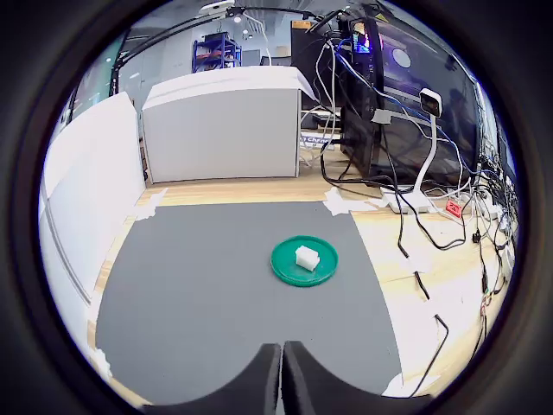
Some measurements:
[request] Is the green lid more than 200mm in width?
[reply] no
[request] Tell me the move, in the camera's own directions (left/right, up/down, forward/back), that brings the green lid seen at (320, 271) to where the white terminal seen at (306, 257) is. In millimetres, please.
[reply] left by 18mm, up by 18mm, forward by 7mm
